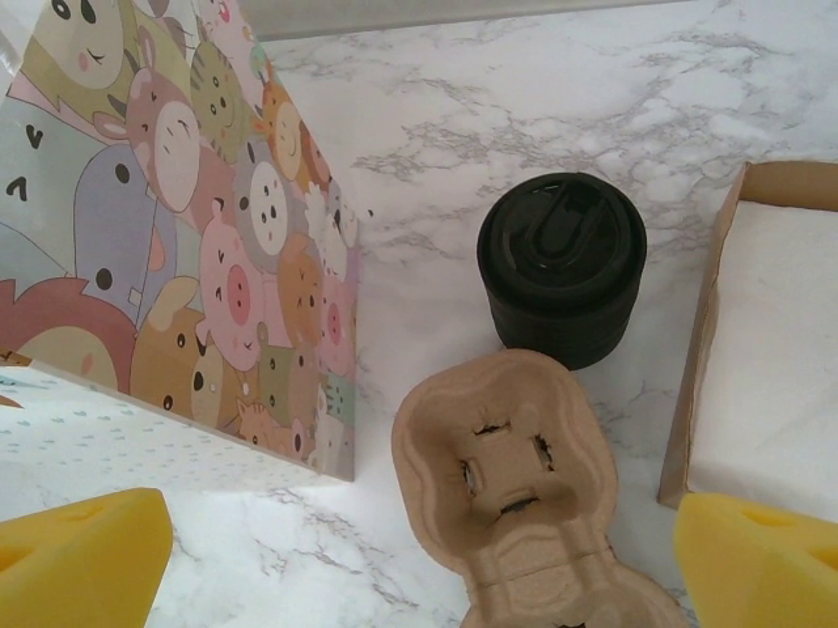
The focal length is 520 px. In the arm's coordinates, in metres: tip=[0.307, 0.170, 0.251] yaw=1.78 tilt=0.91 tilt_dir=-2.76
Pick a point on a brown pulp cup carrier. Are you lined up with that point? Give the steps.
Brown pulp cup carrier: pixel (507, 471)
Where the gripper would land if lowered straight down: (500, 552)
Gap right in the image ≈ 0.003 m
Gap up in the image ≈ 0.043 m
Image right, in the arm's axes = (cos(yaw), sin(yaw)) = (cos(1.78), sin(1.78)) = (-0.208, 0.978)
Image up, in the arm's axes = (-sin(yaw), cos(yaw)) = (-0.978, -0.208)
Move = gap right · image right + gap up · image up = 0.003 · (-0.208, 0.978) + 0.043 · (-0.978, -0.208) = (-0.043, -0.006) m
Goal = tip + move = (0.307, 0.170) + (-0.043, -0.006) = (0.264, 0.164) m
Length of the move = √((-0.043)² + (-0.006)²) = 0.043 m
Lined up (within 0.02 m)? 0.043 ≥ 0.02, so no
